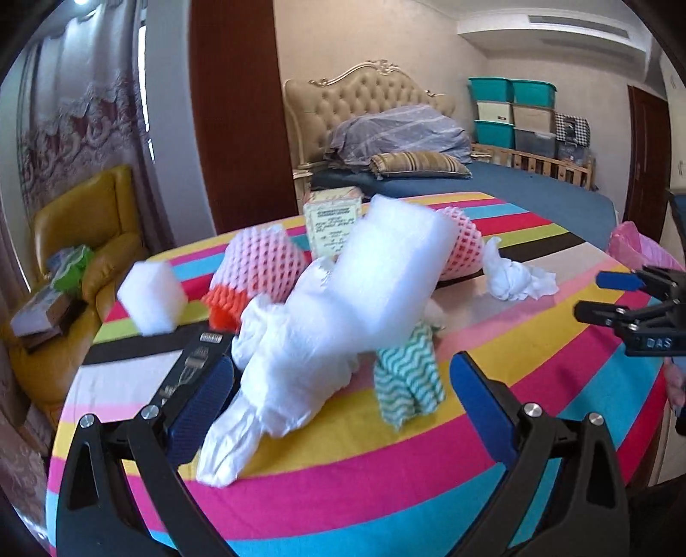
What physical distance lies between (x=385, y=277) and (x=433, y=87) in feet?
10.656

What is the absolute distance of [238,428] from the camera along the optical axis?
4.87 inches

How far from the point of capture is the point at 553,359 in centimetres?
16.1

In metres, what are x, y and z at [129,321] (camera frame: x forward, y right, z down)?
(0.262, -0.282, 0.054)

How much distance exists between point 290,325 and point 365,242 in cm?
5.8

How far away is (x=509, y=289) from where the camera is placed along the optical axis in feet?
0.738

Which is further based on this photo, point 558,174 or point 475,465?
point 558,174

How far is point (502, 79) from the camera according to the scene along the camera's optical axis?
207.8 cm

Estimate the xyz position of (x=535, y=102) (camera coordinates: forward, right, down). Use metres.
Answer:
(1.918, 2.239, -2.078)

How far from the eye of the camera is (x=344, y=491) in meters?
0.113

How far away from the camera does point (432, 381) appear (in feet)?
0.498

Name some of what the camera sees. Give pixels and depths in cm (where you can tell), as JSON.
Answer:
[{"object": "small foam block", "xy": [152, 296], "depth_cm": 21.5}, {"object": "yellow armchair", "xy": [86, 223]}, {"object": "green wavy cloth", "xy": [407, 381], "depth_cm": 15.5}, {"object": "crumpled white tissue", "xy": [296, 369], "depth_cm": 13.5}, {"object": "printed carton", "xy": [332, 227], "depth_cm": 22.5}, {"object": "large white foam sheet", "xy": [395, 274], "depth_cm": 11.0}]

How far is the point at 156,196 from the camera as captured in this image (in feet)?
4.173

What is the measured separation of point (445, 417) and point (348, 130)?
1.763 metres

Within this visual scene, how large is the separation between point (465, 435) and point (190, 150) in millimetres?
1548

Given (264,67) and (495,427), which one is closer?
(495,427)

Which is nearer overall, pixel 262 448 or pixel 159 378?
pixel 262 448

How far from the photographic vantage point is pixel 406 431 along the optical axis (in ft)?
0.466
